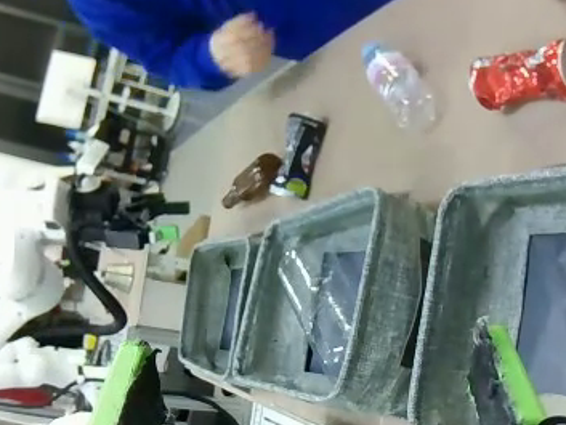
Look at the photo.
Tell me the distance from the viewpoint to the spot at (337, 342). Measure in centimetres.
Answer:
72.5 cm
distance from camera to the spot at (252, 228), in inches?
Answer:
42.0 in
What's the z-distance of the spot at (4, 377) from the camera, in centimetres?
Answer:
247.3 cm
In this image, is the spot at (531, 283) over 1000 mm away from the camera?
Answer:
no
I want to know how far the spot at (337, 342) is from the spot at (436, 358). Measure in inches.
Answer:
10.2 in
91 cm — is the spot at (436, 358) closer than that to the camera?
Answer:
yes
